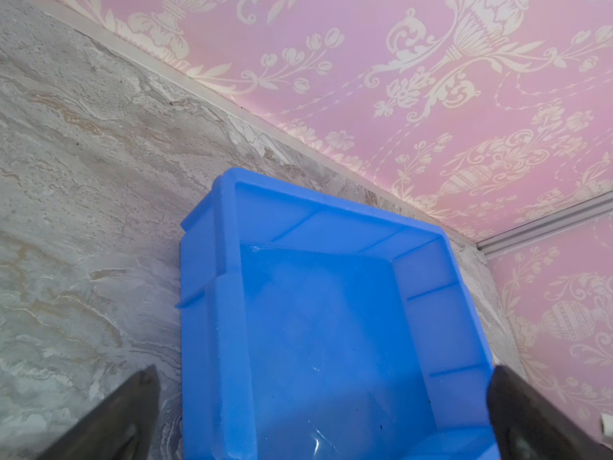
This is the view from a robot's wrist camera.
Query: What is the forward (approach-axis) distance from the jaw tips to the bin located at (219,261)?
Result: 115 mm
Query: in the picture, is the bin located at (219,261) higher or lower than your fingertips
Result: Higher
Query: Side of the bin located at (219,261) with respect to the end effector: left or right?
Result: Left
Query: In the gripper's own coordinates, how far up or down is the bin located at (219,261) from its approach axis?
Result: 47 mm down
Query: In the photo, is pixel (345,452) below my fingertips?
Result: Yes
